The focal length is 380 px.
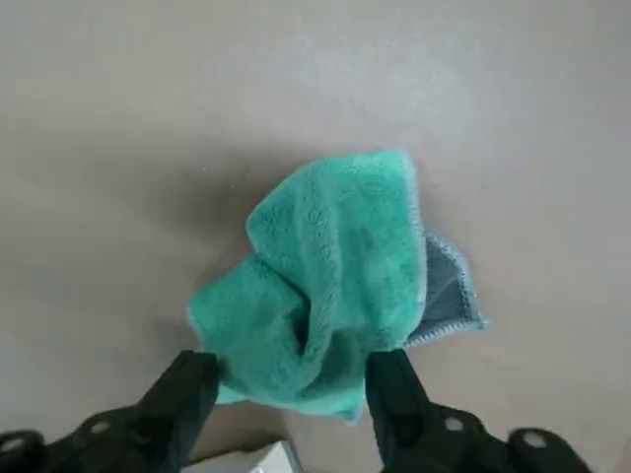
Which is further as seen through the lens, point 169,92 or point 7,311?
point 7,311

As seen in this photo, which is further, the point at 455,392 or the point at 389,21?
the point at 455,392

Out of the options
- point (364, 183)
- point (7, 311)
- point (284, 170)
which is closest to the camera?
point (364, 183)

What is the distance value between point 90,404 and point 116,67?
18.6cm

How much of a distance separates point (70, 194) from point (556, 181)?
238 mm

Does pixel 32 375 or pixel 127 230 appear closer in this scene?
pixel 127 230

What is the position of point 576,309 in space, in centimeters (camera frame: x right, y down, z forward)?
(13.8, 3.7, 20.3)

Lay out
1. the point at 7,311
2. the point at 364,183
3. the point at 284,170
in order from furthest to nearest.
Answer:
the point at 7,311, the point at 284,170, the point at 364,183

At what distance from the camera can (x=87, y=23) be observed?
0.544 feet

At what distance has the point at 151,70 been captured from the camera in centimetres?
17.1

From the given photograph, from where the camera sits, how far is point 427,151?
18.0 centimetres

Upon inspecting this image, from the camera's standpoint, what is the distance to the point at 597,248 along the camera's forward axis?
193mm

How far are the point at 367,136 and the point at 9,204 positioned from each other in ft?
0.589

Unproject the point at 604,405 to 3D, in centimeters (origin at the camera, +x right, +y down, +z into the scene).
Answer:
(16.6, 9.6, 21.9)

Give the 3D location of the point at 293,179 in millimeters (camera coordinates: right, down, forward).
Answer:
(-11, -26, 162)

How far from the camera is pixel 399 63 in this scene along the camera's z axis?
0.557 ft

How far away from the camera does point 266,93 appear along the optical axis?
0.569 feet

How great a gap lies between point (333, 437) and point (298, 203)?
0.494ft

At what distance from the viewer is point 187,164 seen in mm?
182

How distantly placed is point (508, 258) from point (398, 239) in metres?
0.072

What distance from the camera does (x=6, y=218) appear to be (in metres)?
0.190

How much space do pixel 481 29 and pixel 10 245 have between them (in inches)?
9.85

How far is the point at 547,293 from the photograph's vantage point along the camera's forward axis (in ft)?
0.657
